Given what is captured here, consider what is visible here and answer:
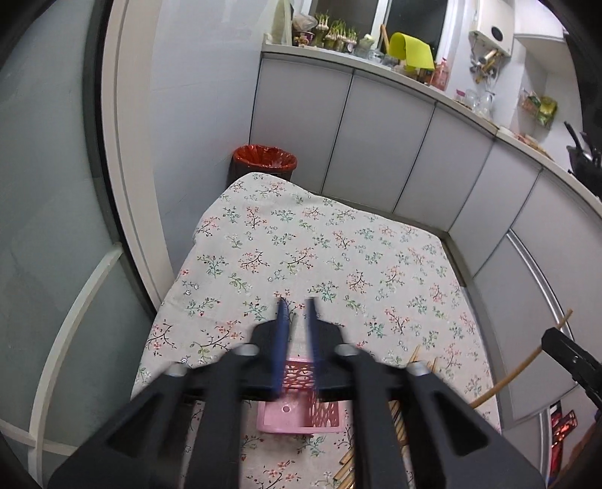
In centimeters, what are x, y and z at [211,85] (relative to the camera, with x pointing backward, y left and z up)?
(-50.0, 23.9, 45.9)

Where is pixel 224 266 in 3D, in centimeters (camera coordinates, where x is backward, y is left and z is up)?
(-39.1, 12.7, -3.1)

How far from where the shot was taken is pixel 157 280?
309 millimetres

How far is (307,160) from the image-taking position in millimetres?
1040

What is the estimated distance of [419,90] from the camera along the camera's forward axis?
2.374 ft

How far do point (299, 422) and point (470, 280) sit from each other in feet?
3.614

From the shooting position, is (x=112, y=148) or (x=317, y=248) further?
(x=317, y=248)

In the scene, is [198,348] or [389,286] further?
[389,286]

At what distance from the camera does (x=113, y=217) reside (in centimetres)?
19.1

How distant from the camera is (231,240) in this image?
1.421 feet

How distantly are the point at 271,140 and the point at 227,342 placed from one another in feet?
3.110

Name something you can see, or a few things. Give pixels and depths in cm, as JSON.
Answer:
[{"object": "small pink basket", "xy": [301, 414], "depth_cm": 23.8}]

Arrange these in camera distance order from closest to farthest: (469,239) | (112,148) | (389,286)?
(112,148), (389,286), (469,239)

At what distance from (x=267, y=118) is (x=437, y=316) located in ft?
3.271

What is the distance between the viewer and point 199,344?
28.3 centimetres

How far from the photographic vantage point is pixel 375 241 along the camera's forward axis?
0.532 m

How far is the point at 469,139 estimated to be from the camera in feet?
2.654

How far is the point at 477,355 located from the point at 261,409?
1.434 feet
